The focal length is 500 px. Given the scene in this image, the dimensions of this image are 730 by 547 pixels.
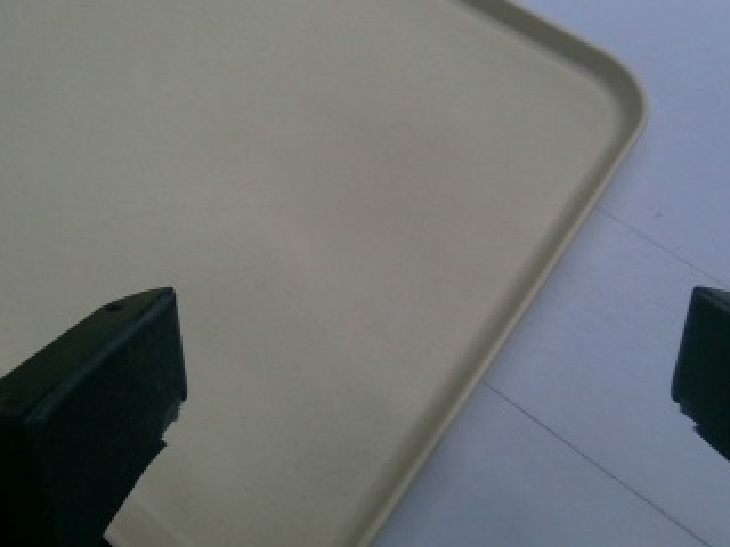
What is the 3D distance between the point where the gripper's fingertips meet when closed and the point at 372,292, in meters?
0.070

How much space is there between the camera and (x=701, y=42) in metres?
0.243

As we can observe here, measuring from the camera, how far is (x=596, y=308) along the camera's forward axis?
0.597 ft

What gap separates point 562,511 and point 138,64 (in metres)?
0.246

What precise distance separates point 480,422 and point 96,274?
0.478ft

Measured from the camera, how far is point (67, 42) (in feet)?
0.751

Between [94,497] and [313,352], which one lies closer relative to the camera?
[94,497]

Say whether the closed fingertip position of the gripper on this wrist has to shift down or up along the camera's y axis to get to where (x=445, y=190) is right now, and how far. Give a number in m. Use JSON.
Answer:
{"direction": "up", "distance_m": 0.040}

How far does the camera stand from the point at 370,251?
188mm

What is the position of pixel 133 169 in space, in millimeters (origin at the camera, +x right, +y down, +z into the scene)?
(-93, -42, 201)

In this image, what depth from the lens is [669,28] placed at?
24.6 cm

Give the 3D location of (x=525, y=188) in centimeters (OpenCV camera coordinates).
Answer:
(6.6, -3.5, 20.2)

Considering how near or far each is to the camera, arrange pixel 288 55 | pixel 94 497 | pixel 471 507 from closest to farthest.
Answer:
pixel 94 497
pixel 471 507
pixel 288 55

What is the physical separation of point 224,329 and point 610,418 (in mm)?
136

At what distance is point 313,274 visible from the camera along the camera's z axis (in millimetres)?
185

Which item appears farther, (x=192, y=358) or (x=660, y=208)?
(x=660, y=208)

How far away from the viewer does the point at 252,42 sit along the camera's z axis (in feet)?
0.759

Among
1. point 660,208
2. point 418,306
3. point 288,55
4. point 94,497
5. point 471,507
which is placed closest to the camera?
point 94,497

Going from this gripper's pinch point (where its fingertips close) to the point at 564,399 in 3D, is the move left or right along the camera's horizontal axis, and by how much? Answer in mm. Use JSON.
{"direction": "right", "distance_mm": 56}

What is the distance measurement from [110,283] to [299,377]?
7.8 centimetres

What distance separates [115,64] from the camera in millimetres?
224

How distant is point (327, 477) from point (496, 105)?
16.7 cm

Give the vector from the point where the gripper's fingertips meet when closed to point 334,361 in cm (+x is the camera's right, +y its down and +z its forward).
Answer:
(-2.3, 2.4, 5.9)

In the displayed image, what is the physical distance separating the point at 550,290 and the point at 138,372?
15.1 cm

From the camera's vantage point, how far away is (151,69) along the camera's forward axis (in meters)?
0.224

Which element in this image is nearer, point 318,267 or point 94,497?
point 94,497

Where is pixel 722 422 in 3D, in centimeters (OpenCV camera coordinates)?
(6.1, 2.5, 8.2)
